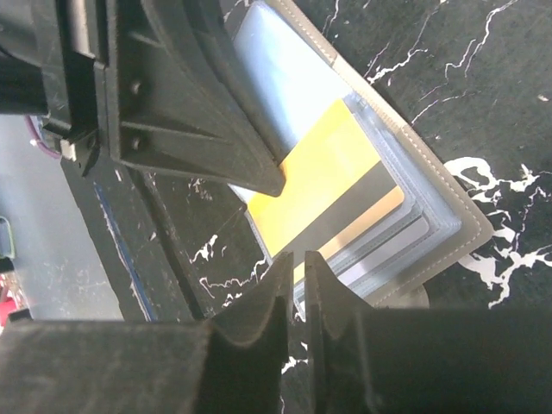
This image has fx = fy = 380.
> What distance is the spot at (191, 237) from the camera at? Measure in meters.
0.290m
> Which has the larger depth value, the spot at (178, 260) or the spot at (413, 297)?
the spot at (178, 260)
> Is it the spot at (531, 41) or the spot at (96, 70) that's closer to the camera?
the spot at (531, 41)
> Need depth of the spot at (106, 49) from the camera. Measure in meters.
0.147m
